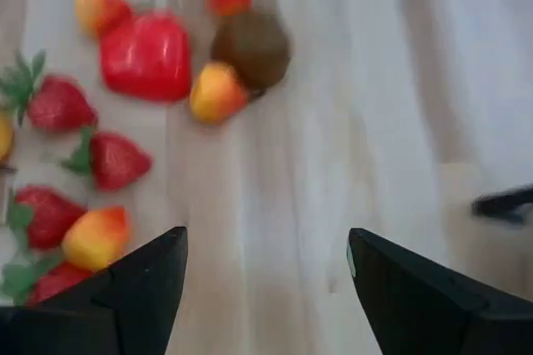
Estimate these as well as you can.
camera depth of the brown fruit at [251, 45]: 19.4 centimetres
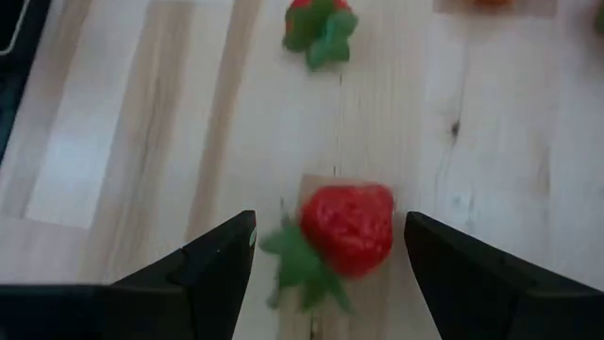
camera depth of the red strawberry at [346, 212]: 9.3 centimetres
